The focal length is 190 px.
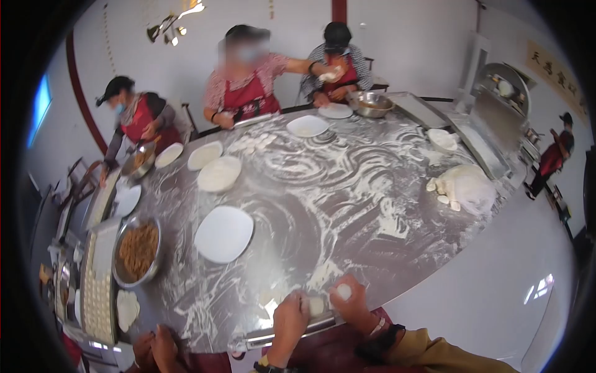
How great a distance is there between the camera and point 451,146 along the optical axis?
2.234ft

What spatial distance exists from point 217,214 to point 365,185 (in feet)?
1.637

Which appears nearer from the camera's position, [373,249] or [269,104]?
[373,249]

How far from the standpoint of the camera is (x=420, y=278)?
1.349ft

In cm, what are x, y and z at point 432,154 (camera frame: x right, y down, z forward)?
(55.6, -17.9, 72.2)

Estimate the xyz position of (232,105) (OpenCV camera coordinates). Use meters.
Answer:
(-0.433, -0.493, 0.921)

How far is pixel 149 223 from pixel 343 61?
1.269 meters

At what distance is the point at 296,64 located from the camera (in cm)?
81.2

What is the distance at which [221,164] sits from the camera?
2.043 feet

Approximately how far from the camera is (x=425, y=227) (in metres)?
0.505

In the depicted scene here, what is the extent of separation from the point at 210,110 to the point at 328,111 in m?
0.665

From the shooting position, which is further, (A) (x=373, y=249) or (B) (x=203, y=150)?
(B) (x=203, y=150)

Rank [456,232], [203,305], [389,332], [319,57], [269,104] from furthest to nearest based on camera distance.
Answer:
[269,104] > [319,57] > [456,232] > [203,305] > [389,332]

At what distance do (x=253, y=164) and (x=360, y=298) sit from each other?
0.589 m

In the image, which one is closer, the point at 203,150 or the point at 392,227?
the point at 392,227

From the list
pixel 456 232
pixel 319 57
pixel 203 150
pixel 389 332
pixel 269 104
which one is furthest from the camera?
pixel 269 104

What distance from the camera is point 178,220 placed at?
0.560 meters

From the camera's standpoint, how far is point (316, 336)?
1.441ft

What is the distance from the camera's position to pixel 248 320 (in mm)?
370

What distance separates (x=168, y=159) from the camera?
30.56 inches

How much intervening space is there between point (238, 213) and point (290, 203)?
16.9cm

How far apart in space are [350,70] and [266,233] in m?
1.037

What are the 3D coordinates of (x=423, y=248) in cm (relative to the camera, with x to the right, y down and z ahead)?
(33.0, 15.9, 46.3)
